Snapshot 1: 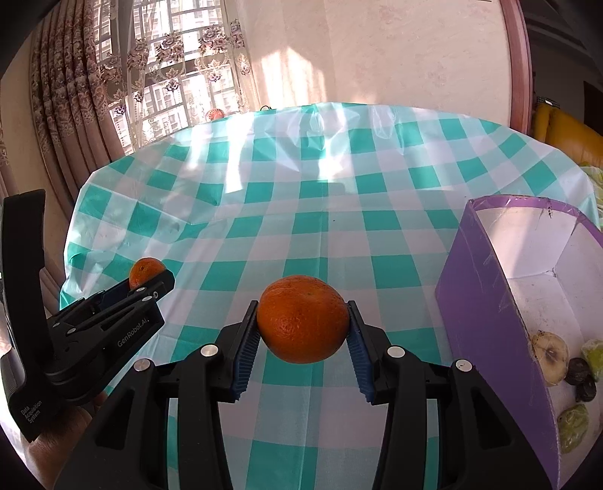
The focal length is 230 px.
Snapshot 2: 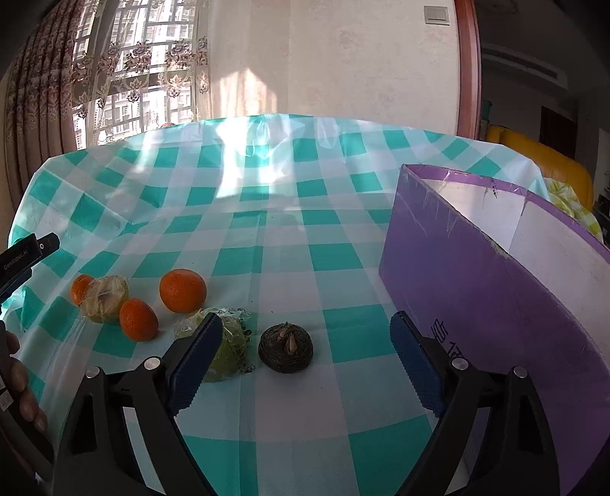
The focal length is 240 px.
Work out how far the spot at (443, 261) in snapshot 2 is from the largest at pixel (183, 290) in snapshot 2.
19.4 cm

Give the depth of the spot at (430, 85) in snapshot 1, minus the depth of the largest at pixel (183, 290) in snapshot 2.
38.2 cm

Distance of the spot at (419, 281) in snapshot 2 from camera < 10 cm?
nope

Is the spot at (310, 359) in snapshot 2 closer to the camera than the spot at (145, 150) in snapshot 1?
yep

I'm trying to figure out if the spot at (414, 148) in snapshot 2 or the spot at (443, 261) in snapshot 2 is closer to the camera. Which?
the spot at (443, 261) in snapshot 2

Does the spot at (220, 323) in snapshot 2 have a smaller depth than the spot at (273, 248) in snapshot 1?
yep

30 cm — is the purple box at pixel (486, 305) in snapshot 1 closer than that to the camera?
yep

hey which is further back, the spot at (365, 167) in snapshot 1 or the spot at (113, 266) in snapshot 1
the spot at (365, 167) in snapshot 1

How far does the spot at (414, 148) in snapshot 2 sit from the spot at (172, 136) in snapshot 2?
58.5 cm

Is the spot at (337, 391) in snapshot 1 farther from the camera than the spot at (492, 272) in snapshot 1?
yep

